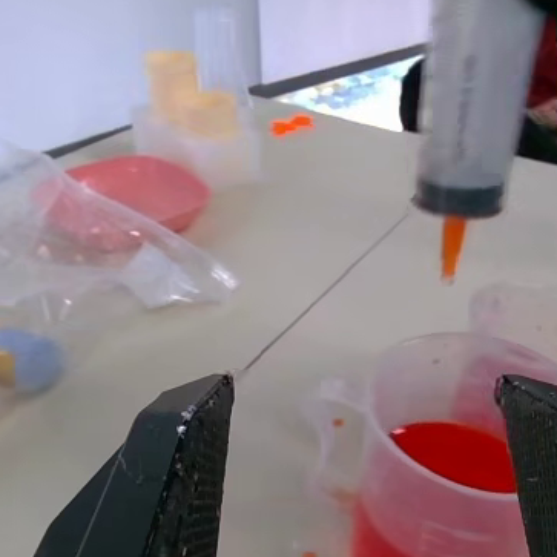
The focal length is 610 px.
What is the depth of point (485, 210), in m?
0.251
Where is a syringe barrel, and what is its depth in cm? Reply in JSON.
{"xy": [485, 31], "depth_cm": 20.6}
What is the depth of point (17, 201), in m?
0.450
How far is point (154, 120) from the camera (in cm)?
59.4
